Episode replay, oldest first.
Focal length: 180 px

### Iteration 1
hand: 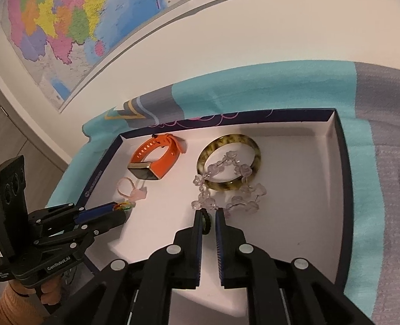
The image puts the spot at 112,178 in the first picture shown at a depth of 0.24 m.

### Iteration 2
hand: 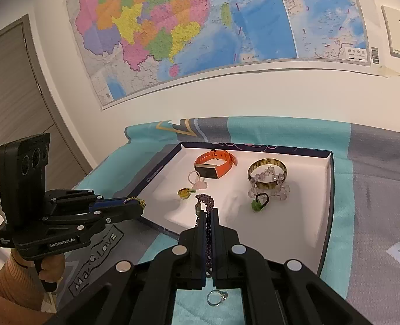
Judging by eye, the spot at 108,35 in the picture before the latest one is 0.22 m from the camera.
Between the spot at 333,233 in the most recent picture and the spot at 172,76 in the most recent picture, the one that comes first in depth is the spot at 333,233 in the most recent picture.

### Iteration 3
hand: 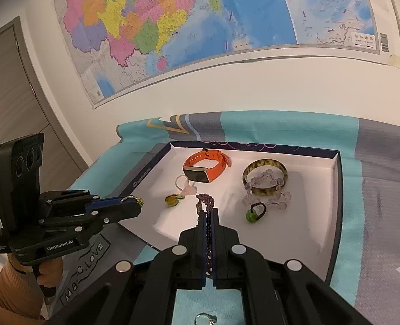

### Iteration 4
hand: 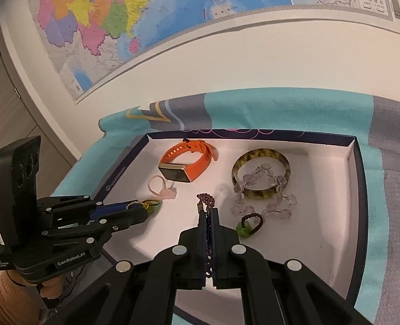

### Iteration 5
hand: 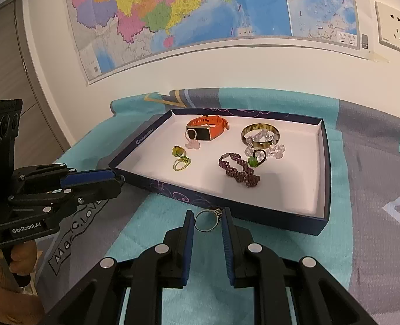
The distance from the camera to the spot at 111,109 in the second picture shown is 0.67 m.
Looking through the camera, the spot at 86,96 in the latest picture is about 0.70 m away.

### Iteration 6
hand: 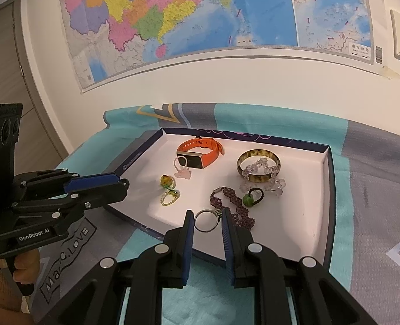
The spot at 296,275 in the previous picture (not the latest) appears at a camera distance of 0.06 m.
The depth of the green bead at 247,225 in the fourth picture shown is 0.13 m.
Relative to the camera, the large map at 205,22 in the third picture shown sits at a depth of 0.24 m.
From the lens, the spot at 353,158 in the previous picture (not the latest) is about 0.19 m away.
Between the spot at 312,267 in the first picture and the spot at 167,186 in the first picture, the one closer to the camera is the spot at 312,267 in the first picture.
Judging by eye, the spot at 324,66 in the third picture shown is 0.19 m from the camera.
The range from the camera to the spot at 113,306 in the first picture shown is 0.04 m.
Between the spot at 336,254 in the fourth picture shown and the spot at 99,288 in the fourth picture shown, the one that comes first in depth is the spot at 99,288 in the fourth picture shown.
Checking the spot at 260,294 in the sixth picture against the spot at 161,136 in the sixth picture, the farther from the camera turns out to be the spot at 161,136 in the sixth picture.
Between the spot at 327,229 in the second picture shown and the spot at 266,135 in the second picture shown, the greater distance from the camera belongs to the spot at 266,135 in the second picture shown.
